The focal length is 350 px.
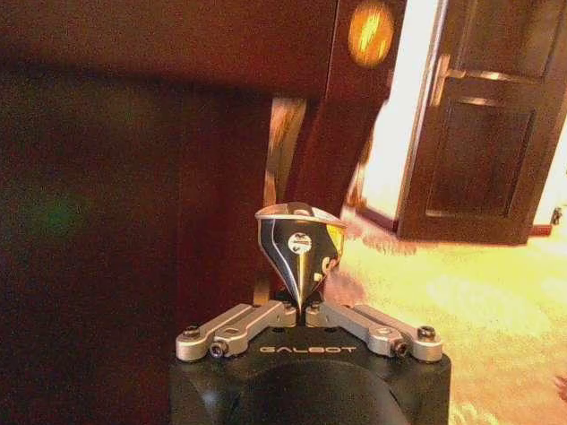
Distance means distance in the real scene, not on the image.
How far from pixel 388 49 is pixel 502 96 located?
5.936ft

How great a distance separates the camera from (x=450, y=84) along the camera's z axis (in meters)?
1.737

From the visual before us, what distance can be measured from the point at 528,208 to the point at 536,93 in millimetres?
639

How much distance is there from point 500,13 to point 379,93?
1804 millimetres

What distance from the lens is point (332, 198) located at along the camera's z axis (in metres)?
0.422

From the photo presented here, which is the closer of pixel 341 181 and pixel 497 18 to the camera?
pixel 341 181

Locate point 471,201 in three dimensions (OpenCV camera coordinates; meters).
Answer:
(1.056, -0.063, 1.967)

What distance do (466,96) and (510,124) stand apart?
1.001ft

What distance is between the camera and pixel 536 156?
1.920m

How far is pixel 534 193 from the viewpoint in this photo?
1.990 metres

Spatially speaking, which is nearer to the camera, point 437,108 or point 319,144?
point 319,144

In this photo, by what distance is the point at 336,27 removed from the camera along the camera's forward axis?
1.146ft

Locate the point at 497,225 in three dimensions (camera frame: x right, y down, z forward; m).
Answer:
(1.243, 0.076, 2.032)

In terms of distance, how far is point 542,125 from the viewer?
6.059 ft

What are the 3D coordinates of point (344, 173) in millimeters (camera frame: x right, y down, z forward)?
(72, -46, 413)

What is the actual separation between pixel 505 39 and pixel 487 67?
0.149 metres

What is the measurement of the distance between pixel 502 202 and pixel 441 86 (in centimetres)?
78.0

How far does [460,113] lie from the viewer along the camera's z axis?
5.870ft

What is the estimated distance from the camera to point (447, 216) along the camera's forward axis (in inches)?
77.89

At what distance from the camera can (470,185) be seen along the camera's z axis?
76.21 inches
